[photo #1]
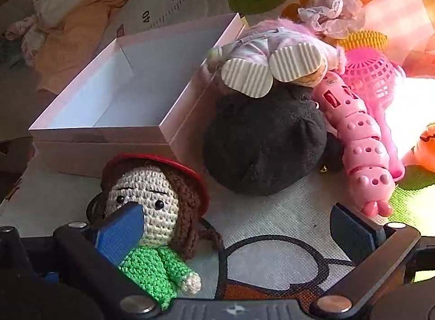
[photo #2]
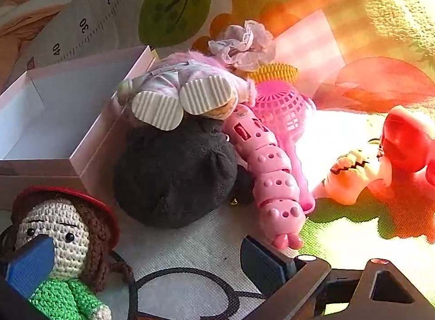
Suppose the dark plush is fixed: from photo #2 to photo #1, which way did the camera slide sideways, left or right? left
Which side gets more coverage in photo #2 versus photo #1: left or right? right
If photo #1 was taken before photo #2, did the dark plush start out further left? no
